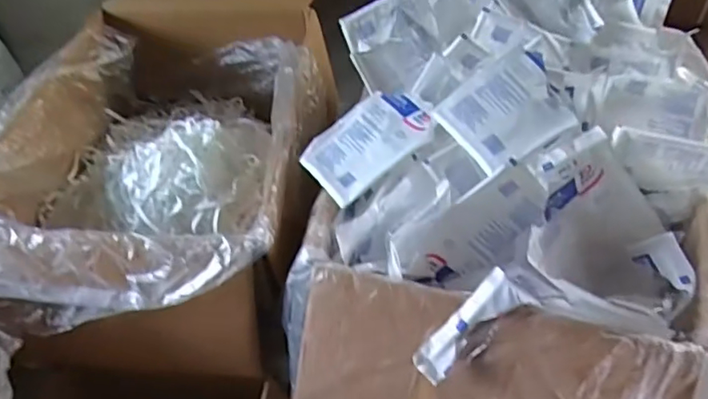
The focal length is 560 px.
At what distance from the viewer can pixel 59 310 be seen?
0.686 m

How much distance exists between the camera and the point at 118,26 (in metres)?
1.075

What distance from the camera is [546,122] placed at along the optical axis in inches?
25.85

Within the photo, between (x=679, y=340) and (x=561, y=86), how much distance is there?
1.025ft

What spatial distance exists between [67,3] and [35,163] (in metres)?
1.354

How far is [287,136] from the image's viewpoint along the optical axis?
0.780 meters

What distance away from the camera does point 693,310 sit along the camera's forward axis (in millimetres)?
587

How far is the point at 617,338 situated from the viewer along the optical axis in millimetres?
548

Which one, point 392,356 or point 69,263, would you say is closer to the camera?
point 392,356

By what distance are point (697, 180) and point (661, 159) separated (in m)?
0.056

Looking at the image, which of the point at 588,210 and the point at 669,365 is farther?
the point at 588,210

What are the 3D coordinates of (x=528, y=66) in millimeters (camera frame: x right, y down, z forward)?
(216, -164, 686)

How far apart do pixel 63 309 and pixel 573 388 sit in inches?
23.22

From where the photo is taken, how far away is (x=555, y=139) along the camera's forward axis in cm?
64.8

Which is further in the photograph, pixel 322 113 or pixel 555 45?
pixel 322 113

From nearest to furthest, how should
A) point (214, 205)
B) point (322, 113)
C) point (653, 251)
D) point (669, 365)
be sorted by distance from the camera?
point (669, 365) < point (653, 251) < point (214, 205) < point (322, 113)

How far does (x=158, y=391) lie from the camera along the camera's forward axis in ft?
3.099

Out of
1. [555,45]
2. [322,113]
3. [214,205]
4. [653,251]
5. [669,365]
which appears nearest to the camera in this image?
[669,365]

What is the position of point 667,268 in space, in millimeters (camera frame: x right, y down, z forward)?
(346, 76, 614)

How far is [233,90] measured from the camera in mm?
1147

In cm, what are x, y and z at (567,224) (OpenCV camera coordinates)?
(24.1, 2.9, 62.9)

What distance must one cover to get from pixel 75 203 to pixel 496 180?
0.641 metres

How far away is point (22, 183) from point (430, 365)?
26.06 inches
